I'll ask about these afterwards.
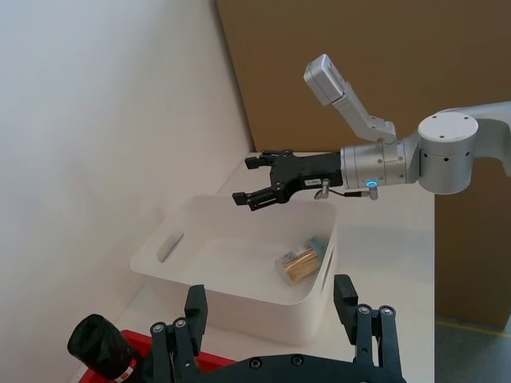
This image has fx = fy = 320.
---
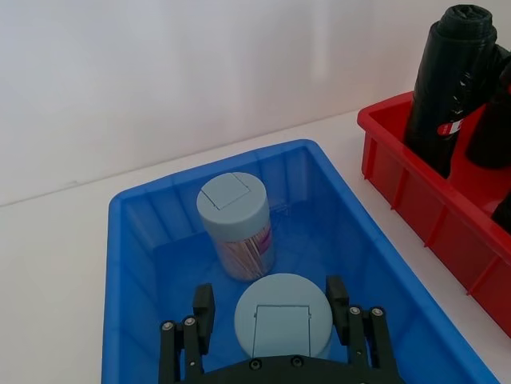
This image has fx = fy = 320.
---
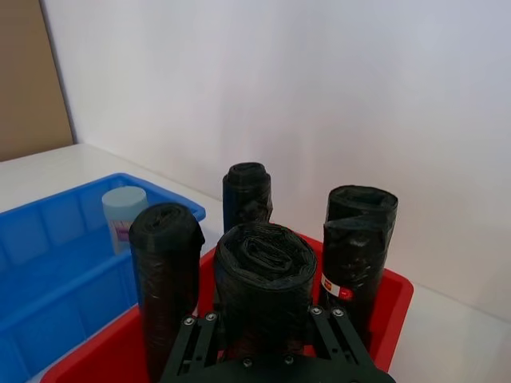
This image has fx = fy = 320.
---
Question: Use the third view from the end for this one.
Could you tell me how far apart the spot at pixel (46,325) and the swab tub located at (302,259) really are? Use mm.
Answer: 394 mm.

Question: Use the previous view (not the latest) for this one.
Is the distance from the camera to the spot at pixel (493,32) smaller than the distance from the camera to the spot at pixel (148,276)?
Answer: Yep.

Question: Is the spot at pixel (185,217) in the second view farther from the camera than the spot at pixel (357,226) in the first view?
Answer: Nope.

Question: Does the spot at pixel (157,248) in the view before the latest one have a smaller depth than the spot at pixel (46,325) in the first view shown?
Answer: Yep.

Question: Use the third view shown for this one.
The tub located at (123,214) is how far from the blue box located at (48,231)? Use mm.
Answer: 114 mm.

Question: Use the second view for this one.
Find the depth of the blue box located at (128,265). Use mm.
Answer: 218 mm.

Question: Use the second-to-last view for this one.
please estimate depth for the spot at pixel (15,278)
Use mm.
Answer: 293 mm.

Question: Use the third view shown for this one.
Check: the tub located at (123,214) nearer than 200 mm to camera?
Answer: Nope.

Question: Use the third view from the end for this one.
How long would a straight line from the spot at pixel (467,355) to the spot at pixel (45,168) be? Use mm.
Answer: 1274 mm.

